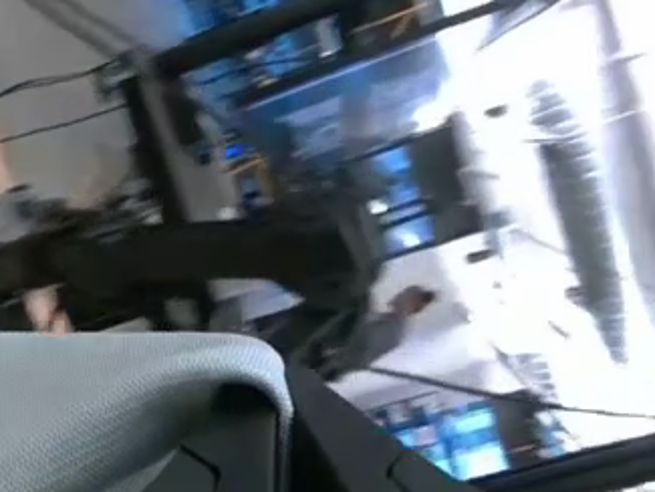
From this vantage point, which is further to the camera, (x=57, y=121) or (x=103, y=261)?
(x=57, y=121)

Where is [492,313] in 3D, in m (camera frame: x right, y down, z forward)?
(1.092, 0.465, 4.644)

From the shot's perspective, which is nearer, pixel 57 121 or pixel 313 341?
pixel 313 341

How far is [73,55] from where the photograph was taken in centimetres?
379.2

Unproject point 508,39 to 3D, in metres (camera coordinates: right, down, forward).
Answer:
(1.103, -1.282, 4.399)

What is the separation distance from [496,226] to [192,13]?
2.66 m

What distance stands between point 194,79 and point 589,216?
375.0 centimetres

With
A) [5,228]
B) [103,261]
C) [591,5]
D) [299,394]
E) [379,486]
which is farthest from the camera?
[591,5]

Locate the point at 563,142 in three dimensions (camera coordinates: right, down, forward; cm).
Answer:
(143.7, -63.7, 440.8)

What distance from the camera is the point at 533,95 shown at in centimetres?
441.6

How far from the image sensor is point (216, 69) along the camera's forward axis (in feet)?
3.96

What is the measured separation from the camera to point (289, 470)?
0.284 feet

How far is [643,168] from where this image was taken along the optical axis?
4287 millimetres

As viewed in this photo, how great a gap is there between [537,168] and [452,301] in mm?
1005

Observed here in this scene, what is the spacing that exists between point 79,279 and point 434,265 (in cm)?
411.9

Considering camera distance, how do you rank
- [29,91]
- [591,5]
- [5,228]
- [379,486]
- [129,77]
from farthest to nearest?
[591,5]
[29,91]
[129,77]
[5,228]
[379,486]

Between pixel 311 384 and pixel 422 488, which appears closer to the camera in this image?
pixel 422 488

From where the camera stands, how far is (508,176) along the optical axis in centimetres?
451.9

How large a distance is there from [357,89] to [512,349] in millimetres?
3776

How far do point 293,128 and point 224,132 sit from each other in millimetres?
137

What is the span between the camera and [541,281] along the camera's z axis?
180.13 inches

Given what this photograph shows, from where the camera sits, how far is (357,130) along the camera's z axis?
4.637ft

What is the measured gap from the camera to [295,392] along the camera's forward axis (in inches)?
3.70
